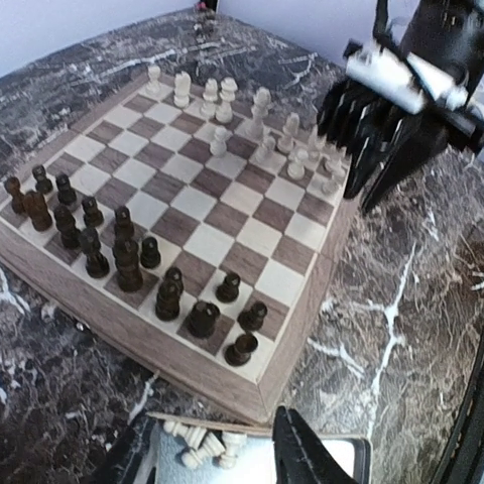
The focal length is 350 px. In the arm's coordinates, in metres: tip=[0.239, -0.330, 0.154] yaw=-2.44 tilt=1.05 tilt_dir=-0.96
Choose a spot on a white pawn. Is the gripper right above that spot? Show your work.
White pawn: pixel (212, 448)
Going straight down, the gripper lands at: (186, 446)
Offset right in the picture ≈ 0.016 m
Offset up in the picture ≈ -0.002 m
Picture right, in the arm's axes = (cos(yaw), sin(yaw)) = (cos(-2.44), sin(-2.44)) = (-0.764, -0.645)
Picture up, in the arm's axes = (-sin(yaw), cos(yaw)) = (0.645, -0.764)
Move = offset right × picture right + offset up × picture up = 0.016 × (-0.764, -0.645) + (-0.002) × (0.645, -0.764) = (-0.014, -0.009) m
Goal = tip + move = (0.239, -0.330) + (-0.014, -0.009) = (0.225, -0.339) m
Distance to move = √((-0.014)² + (-0.009)²) = 0.017 m
Lined up (within 0.02 m)? 0.017 < 0.02, so yes
